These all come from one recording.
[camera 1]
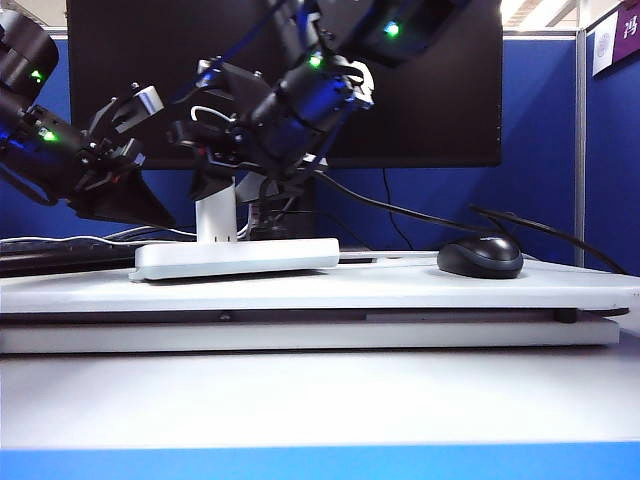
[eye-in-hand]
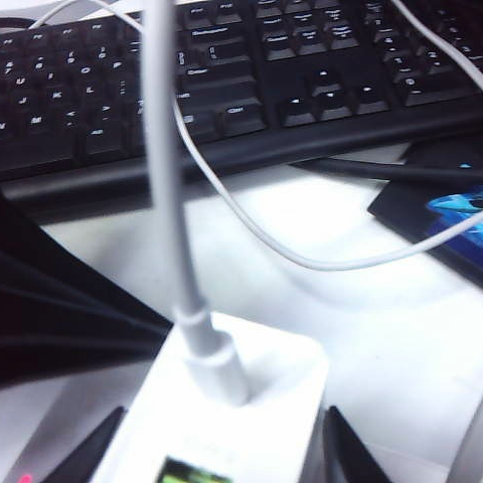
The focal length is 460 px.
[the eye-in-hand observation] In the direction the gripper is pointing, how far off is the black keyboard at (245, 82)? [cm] 19.8
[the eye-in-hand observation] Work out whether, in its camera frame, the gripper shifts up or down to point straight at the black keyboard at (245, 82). up
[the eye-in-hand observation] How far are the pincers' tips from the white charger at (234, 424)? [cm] 1.5
